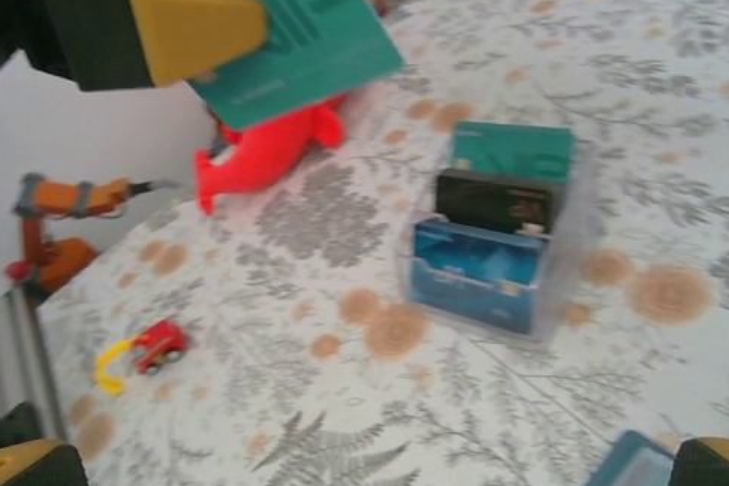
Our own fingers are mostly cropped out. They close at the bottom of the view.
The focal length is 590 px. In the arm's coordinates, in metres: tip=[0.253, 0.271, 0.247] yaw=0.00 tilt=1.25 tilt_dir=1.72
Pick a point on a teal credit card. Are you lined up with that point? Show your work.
Teal credit card: at (297, 14)
Going straight down, the gripper lands: below the image
Error right in the image ≈ -0.018 m
Error up in the image ≈ 0.140 m
Image right, in the arm's axes = (cos(yaw), sin(yaw)) = (cos(0.00), sin(0.00)) = (1.000, 0.000)
Image up, in the arm's axes = (-sin(yaw), cos(yaw)) = (0.000, 1.000)
Move = error right · image right + error up · image up = -0.018 · (1.000, 0.000) + 0.140 · (0.000, 1.000) = (-0.018, 0.140) m
Goal = tip + move = (0.253, 0.271) + (-0.018, 0.140) = (0.235, 0.411) m
Length of the move = √((-0.018)² + 0.140²) = 0.141 m
Lined up (within 0.02 m)? 0.141 ≥ 0.02, so no
